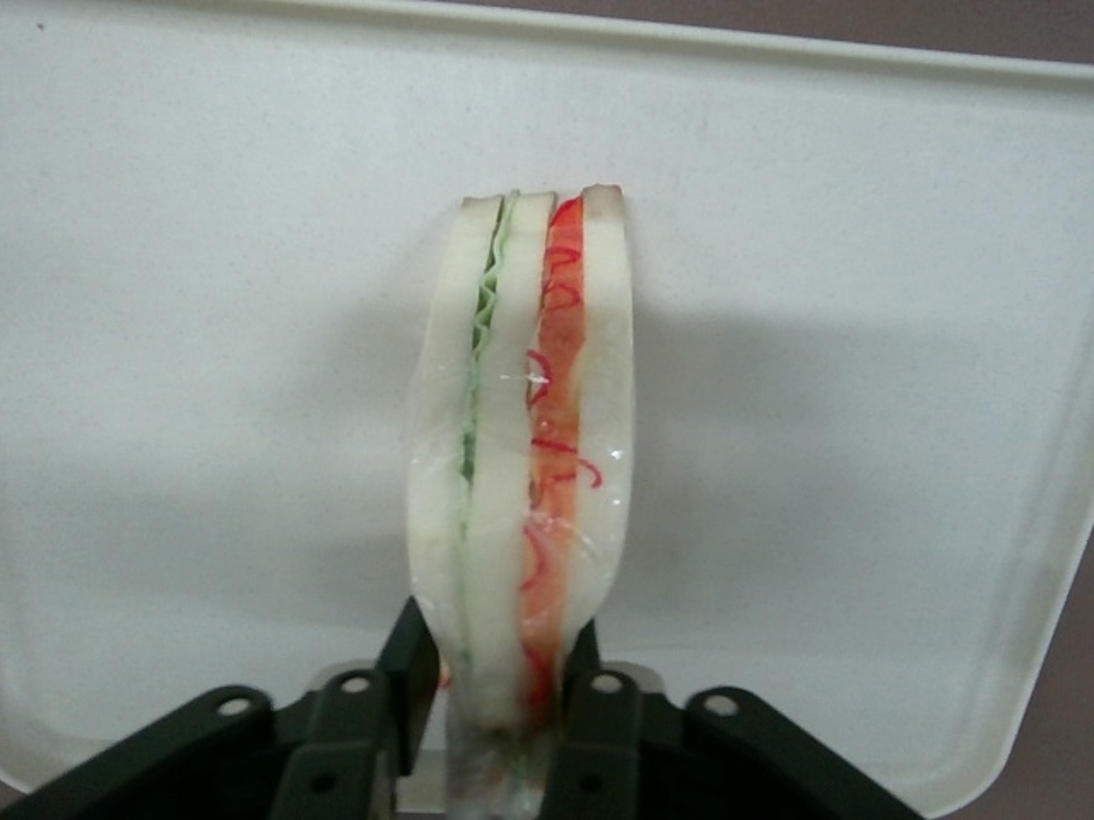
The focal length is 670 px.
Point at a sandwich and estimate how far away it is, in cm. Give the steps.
Location: (522, 462)
Endpoints: (405, 502), (629, 502)
Size in pixels = 629 - 405 = 224 px
Actual size ~ 4.2 cm
Depth = focal length * actual size / size in pixels = 670 * 4.2 / 224 = 12.6 cm
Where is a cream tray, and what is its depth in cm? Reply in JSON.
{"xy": [204, 344], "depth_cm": 19.8}
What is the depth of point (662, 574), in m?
0.228
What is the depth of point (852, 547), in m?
0.227
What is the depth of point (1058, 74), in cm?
18.2
